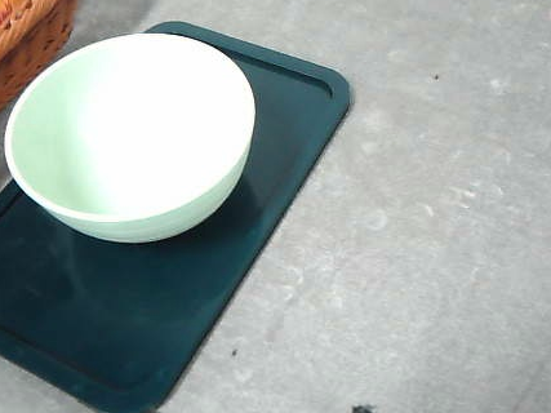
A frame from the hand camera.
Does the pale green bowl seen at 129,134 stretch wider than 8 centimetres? yes
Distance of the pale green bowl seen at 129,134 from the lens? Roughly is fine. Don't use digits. thirty-six centimetres
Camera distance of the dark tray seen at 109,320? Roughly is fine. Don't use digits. thirty-two centimetres
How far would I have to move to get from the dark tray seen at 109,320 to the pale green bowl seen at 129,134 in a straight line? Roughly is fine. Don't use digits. twelve centimetres
